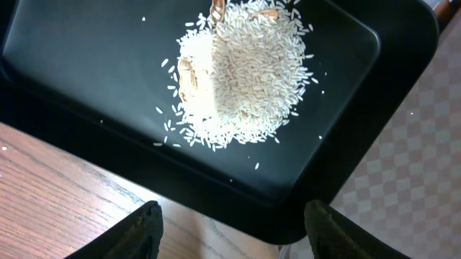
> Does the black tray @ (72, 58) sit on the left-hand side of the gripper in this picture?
yes
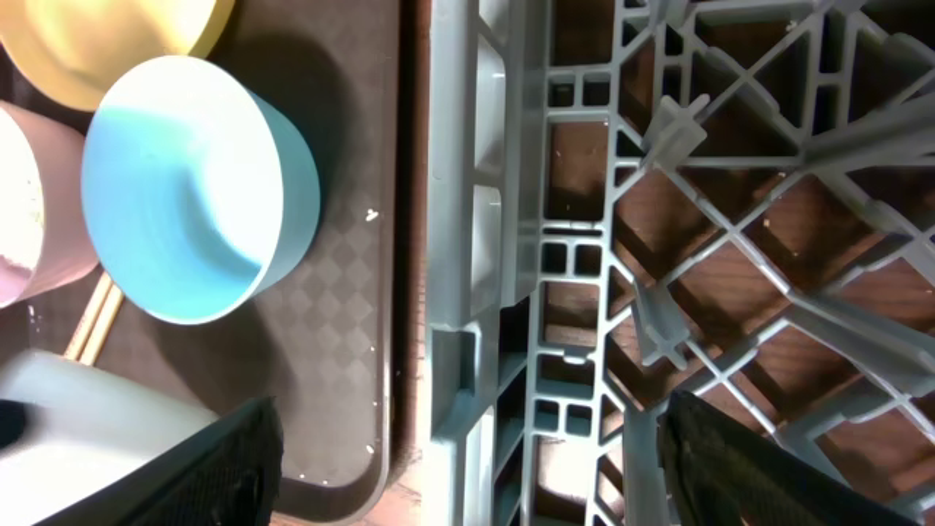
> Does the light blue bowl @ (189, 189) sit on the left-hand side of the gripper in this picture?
yes
